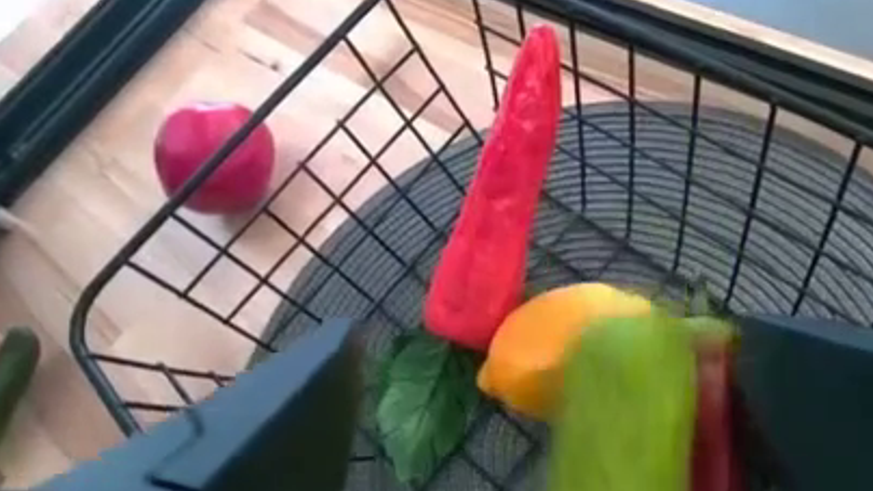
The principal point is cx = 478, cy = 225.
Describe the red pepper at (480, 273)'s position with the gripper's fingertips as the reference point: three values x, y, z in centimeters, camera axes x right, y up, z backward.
(-1.5, -0.3, -20.2)
